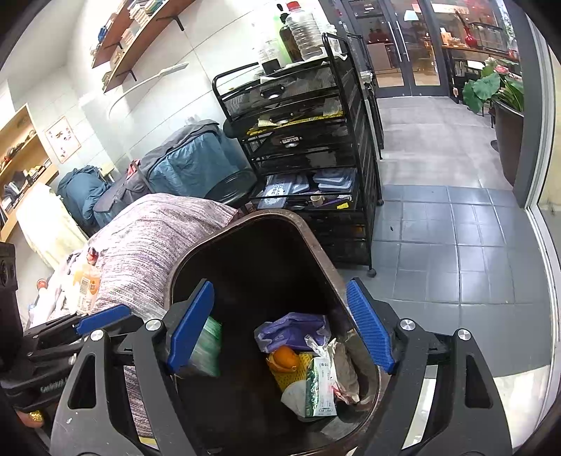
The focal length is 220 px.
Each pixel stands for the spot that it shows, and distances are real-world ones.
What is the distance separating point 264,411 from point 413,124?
2.648 m

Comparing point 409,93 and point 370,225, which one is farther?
point 409,93

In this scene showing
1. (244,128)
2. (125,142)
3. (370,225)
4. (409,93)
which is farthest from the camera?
(409,93)

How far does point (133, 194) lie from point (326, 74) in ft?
2.880

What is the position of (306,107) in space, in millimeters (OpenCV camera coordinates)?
(63, -297, 478)

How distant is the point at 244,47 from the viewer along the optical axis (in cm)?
76.5

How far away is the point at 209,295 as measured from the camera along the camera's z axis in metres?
0.107

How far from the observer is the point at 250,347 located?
387mm

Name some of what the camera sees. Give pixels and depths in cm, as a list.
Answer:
- carton (319, 389): 29.7 cm
- purple bag (294, 332): 39.8 cm
- orange peel (284, 358): 37.6 cm

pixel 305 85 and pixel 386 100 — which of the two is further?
pixel 386 100

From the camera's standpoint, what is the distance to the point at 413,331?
6.4 centimetres

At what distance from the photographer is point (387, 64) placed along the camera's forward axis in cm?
257.5

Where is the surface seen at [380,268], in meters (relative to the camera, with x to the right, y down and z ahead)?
(0.443, 0.184, 0.880)

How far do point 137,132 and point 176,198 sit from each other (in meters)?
1.801

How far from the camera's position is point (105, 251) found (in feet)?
1.005

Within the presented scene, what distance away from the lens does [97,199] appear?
1672 mm

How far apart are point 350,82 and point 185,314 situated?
65.0 centimetres

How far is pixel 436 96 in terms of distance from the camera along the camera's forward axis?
7.905 feet
